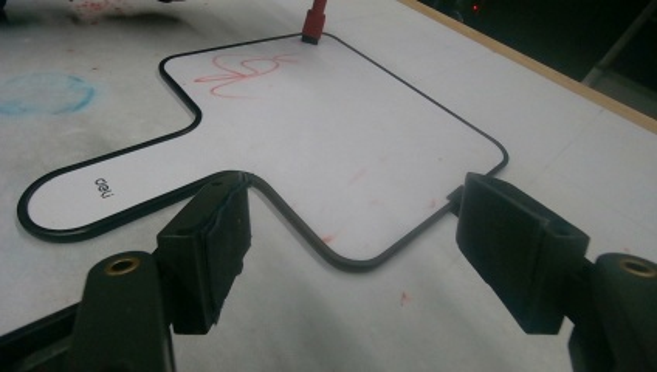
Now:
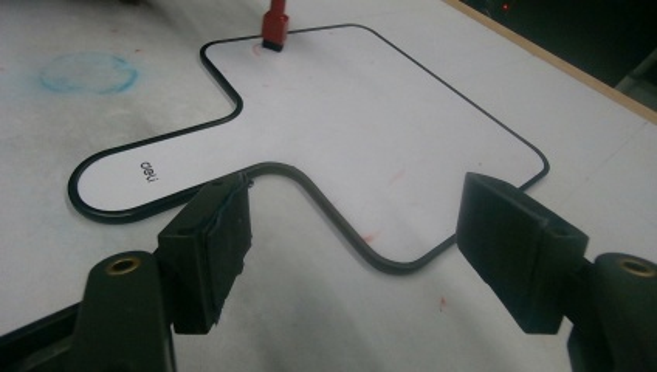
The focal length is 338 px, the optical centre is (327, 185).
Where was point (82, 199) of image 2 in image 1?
[33, 219]
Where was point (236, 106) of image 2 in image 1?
[195, 117]
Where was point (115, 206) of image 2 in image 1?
[68, 225]
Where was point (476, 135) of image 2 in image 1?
[437, 132]
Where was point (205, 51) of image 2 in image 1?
[164, 66]
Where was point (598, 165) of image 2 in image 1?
[557, 153]
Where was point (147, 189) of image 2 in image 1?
[102, 205]
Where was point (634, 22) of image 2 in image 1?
[595, 16]
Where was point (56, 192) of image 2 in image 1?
[6, 215]
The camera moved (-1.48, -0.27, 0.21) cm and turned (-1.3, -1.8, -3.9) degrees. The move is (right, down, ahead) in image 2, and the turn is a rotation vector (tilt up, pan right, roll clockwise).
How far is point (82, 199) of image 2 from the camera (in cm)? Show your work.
Same point in image 1: (33, 219)
Lens distortion: small
With the camera's turn undone = (33, 219) rotated by (1.3, 1.8, 3.9) degrees = (50, 191)
Disparity in x = 50 - 82 = -32 px
Pixels from centre = 50 - 327 = -277 px
Depth = (focal length * move right - pixels from centre * move ahead) / disparity = (338 * (-1.48) - (-277) * 0.21) / (-32) = (-500.24 - (-58.17)) / (-32) = -442.07 / (-32) = 13.8 cm
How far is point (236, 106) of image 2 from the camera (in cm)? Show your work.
Same point in image 1: (195, 117)
Lens distortion: small
With the camera's turn undone = (195, 117) rotated by (1.3, 1.8, 3.9) degrees = (212, 101)
Disparity in x = 212 - 236 = -24 px
Pixels from centre = 212 - 327 = -115 px
Depth = (focal length * move right - pixels from centre * move ahead) / disparity = (338 * (-1.48) - (-115) * 0.21) / (-24) = (-500.24 - (-24.15)) / (-24) = -476.09 / (-24) = 19.8 cm
